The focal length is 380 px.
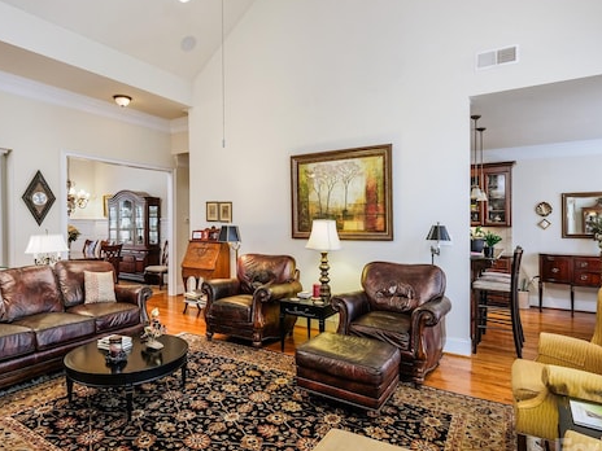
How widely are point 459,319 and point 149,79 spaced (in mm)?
5437

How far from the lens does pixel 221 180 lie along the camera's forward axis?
6.10 meters

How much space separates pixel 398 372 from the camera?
10.7 feet

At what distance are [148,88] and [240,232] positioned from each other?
2613 millimetres

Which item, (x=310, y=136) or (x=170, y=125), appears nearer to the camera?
(x=310, y=136)

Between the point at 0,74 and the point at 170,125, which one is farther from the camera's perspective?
the point at 170,125

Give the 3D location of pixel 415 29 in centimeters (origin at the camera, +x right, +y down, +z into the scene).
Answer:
(132, -228, 461)

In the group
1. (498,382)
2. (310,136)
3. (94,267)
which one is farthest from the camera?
(310,136)

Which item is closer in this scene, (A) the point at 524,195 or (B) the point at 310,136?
(B) the point at 310,136

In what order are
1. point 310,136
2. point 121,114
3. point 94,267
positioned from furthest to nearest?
point 121,114, point 310,136, point 94,267

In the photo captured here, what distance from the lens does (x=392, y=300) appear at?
4.11 meters

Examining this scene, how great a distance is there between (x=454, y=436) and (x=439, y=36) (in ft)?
13.3

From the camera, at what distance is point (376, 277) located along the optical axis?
4251mm

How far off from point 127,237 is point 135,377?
24.3 ft

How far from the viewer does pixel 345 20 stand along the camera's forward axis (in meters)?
5.04

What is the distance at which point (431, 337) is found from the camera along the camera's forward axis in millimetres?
3526

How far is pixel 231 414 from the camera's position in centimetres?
274

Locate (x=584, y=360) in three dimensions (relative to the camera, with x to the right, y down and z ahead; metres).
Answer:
(1.84, 0.89, 2.59)

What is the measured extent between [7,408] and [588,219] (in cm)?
827

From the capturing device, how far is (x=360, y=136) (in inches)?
195

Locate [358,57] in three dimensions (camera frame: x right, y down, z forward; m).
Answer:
(0.71, -2.12, 4.95)

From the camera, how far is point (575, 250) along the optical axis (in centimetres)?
688

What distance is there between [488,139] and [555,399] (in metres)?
5.50
